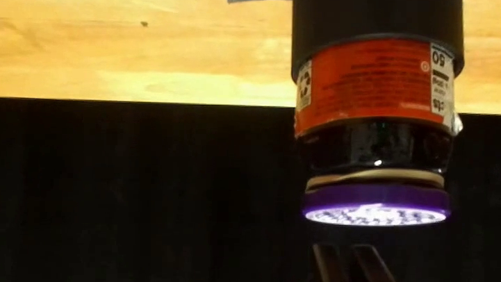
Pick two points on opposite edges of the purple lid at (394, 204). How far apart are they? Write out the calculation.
Real size ≈ 5.8 cm
Endpoints: (304, 204), (449, 204)
Size in pixels = 449 − 304 = 145 px
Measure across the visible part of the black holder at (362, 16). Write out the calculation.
Real size ≈ 7.4 cm
Endpoints: (292, 16), (462, 16)
Size in pixels = 462 − 292 = 170 px
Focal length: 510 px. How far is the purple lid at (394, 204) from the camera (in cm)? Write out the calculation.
Depth = focal length × real size ÷ size in pixels = 510 × 5.8 ÷ 145 = 20.4 cm
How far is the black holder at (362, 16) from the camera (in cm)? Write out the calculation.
Depth = focal length × real size ÷ size in pixels = 510 × 7.4 ÷ 170 = 22.2 cm
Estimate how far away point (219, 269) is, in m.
0.714
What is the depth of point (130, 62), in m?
0.399
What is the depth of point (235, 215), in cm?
71.8
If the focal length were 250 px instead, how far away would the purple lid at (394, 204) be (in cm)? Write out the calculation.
Depth = focal length × real size ÷ size in pixels = 250 × 5.8 ÷ 145 = 10.0 cm
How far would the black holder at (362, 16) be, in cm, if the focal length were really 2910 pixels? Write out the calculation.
Depth = focal length × real size ÷ size in pixels = 2910 × 7.4 ÷ 170 = 126.7 cm
